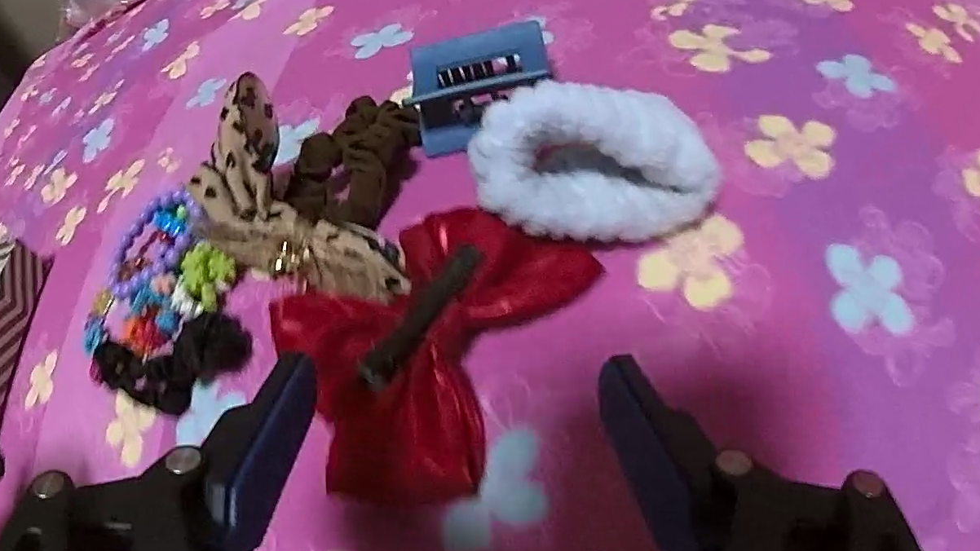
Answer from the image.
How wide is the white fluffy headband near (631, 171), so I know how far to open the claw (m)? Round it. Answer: 0.05
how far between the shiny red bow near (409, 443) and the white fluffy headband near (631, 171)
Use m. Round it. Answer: 0.11
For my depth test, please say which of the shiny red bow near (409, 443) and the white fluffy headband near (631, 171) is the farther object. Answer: white fluffy headband
